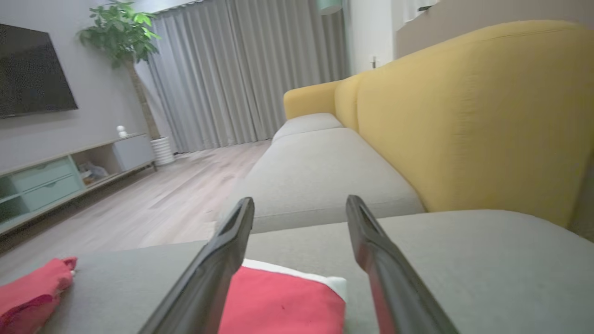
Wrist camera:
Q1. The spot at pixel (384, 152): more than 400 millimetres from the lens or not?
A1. Yes

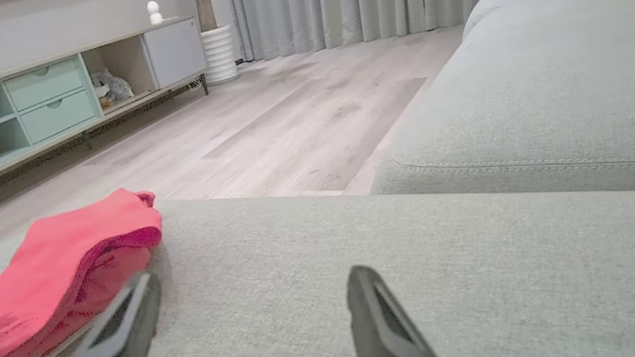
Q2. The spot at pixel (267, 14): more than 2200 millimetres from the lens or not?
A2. Yes

